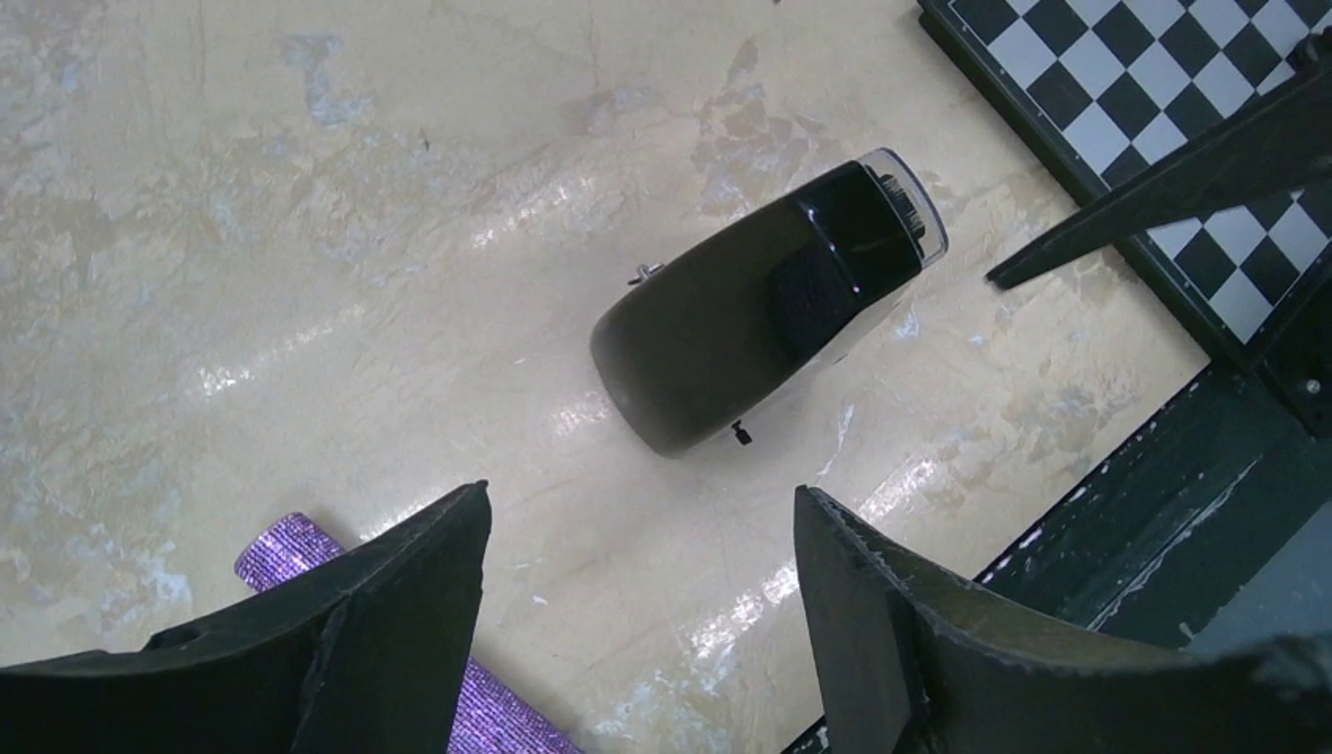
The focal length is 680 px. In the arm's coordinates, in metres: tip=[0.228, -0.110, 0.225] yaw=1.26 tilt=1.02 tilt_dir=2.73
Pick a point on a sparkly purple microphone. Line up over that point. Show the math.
Sparkly purple microphone: at (280, 549)
Going straight down, the gripper lands at: (591, 495)
Error right in the picture ~ -0.138 m
Error up in the picture ~ -0.023 m
Picture right, in the arm's axes = (cos(yaw), sin(yaw)) = (cos(1.26), sin(1.26)) = (0.306, 0.952)
Picture up, in the arm's axes = (-sin(yaw), cos(yaw)) = (-0.952, 0.306)
Move = error right * picture right + error up * picture up = -0.138 * (0.306, 0.952) + (-0.023) * (-0.952, 0.306) = (-0.020, -0.138) m
Goal = tip + move = (0.228, -0.110) + (-0.020, -0.138) = (0.208, -0.248) m
Distance to move = sqrt((-0.020)**2 + (-0.138)**2) = 0.139 m
Lined up before moving (within 0.02 m)? 0.139 >= 0.02, so no
